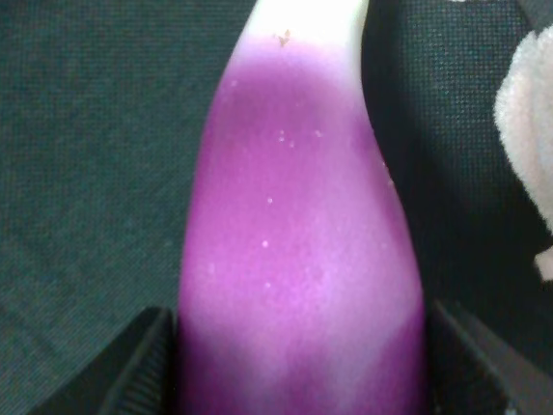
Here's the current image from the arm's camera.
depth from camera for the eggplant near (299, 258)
It's 0.095 metres away.
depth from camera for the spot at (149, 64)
It's 0.206 metres away.
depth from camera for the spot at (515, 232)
It's 0.199 metres away.
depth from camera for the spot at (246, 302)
It's 0.095 metres away.
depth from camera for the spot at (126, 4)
It's 0.208 metres away.
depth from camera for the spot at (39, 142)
It's 0.205 metres away.
